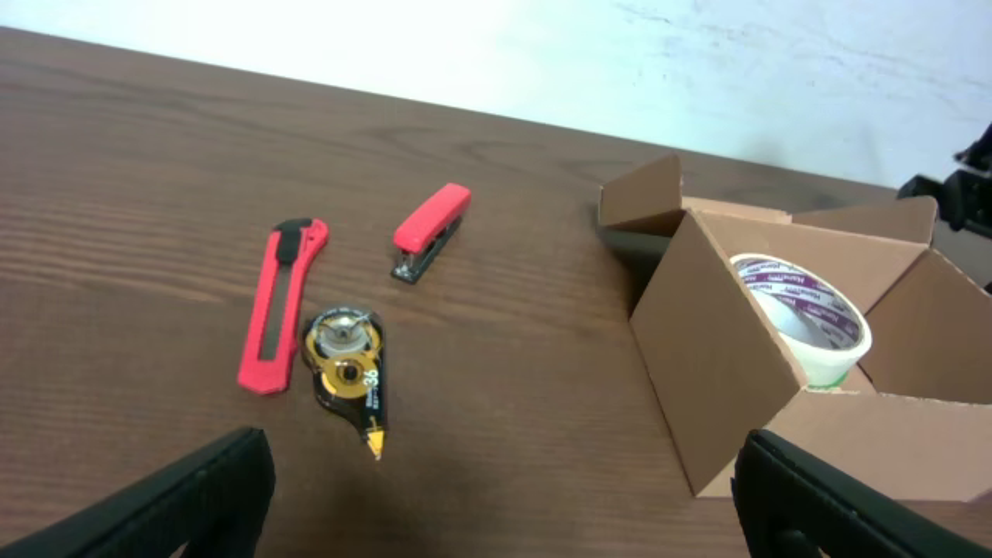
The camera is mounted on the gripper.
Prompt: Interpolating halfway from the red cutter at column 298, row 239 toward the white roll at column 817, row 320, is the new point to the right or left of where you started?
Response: right

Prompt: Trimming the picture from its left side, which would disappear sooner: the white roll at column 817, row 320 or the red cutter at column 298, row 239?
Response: the red cutter

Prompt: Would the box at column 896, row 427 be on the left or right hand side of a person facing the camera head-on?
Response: left

